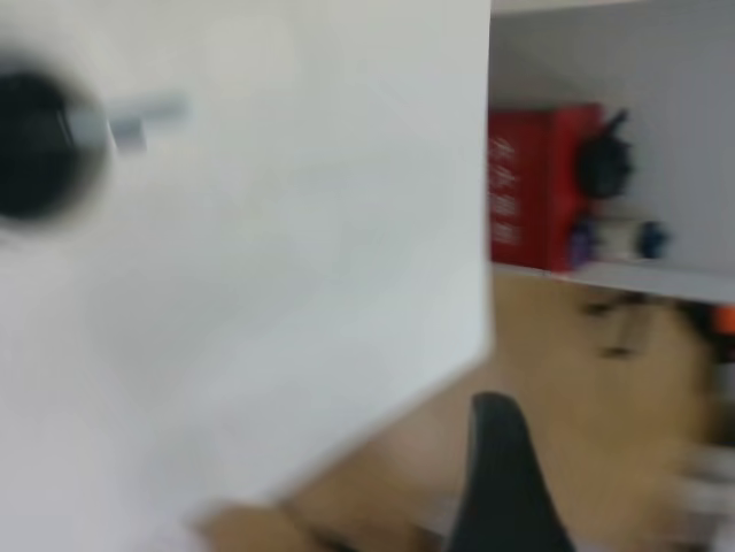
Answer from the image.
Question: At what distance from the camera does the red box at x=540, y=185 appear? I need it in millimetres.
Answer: 1541

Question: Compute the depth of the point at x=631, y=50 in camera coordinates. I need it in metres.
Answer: 1.521

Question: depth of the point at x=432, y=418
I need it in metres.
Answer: 2.144

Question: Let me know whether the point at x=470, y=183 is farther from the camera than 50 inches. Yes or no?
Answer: no

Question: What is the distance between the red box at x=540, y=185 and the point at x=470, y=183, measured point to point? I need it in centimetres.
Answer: 77.2

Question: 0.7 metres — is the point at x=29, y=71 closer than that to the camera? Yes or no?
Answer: yes

